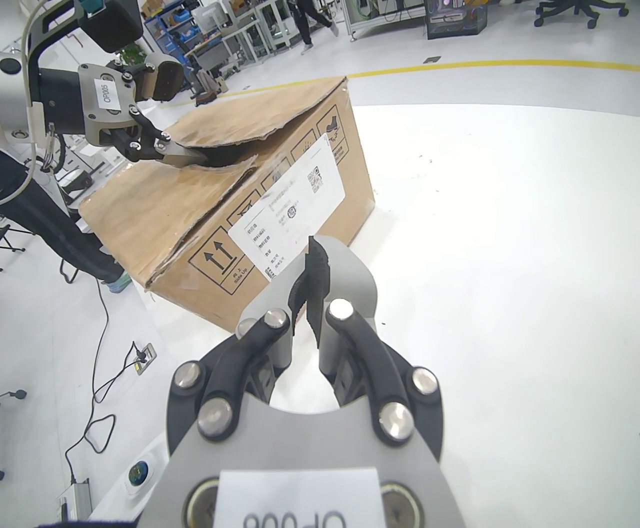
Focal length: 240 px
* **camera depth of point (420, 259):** 0.255 m.
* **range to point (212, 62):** 4.348 m.
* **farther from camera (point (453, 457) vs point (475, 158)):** Point (475, 158).
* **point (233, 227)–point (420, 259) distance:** 0.194 m.
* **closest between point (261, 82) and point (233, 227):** Point (233, 227).
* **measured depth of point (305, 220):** 0.226 m.
